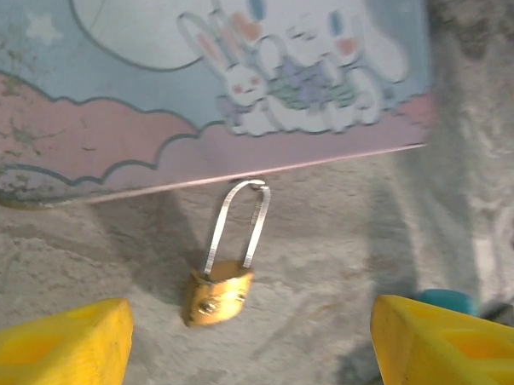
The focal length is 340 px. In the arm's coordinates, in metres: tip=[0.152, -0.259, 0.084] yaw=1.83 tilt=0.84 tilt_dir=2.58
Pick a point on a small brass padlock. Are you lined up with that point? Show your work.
Small brass padlock: at (217, 295)
Going straight down, the gripper lands at: (150, 280)
Offset right in the image ≈ 0.023 m
Offset up in the image ≈ -0.007 m
Image right, in the arm's axes = (cos(yaw), sin(yaw)) = (cos(1.83), sin(1.83)) = (-0.256, 0.967)
Image up, in the arm's axes = (-sin(yaw), cos(yaw)) = (-0.967, -0.256)
Move = offset right × image right + offset up × image up = 0.023 × (-0.256, 0.967) + (-0.007) × (-0.967, -0.256) = (0.001, 0.024) m
Goal = tip + move = (0.152, -0.259) + (0.001, 0.024) = (0.153, -0.235) m
Distance to move = √(0.001² + 0.024²) = 0.024 m
Lined up (within 0.02 m)? 0.024 ≥ 0.02, so no
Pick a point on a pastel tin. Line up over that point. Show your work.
Pastel tin: at (225, 79)
Going straight down, the gripper lands at: (150, 280)
Offset right in the image ≈ -0.013 m, ignoring height (the point only appears right of the landing spot because of the viewpoint)
Offset up in the image ≈ 0.061 m
Image right, in the arm's axes = (cos(yaw), sin(yaw)) = (cos(1.83), sin(1.83)) = (-0.256, 0.967)
Image up, in the arm's axes = (-sin(yaw), cos(yaw)) = (-0.967, -0.256)
Move = offset right × image right + offset up × image up = -0.013 × (-0.256, 0.967) + 0.061 × (-0.967, -0.256) = (-0.056, -0.028) m
Goal = tip + move = (0.152, -0.259) + (-0.056, -0.028) = (0.096, -0.287) m
Distance to move = √((-0.056)² + (-0.028)²) = 0.063 m
Already lined up (within 0.02 m)? 0.063 ≥ 0.02, so no
